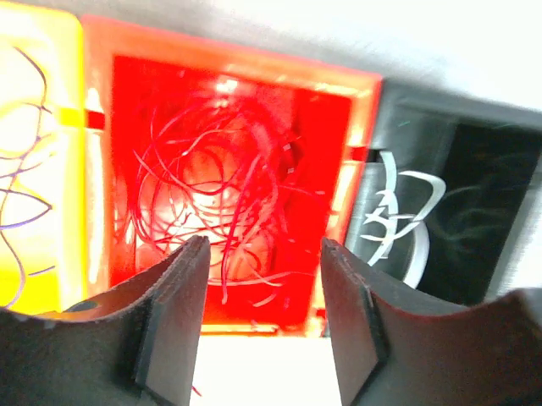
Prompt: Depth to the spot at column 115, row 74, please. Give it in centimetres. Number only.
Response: 12.6

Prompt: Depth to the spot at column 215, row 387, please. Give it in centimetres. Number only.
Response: 28.2

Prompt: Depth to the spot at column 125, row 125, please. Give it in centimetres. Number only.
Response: 16.0

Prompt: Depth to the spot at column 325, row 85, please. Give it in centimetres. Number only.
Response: 14.3

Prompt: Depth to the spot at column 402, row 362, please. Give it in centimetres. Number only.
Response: 6.1

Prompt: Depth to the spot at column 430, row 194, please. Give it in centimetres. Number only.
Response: 25.6

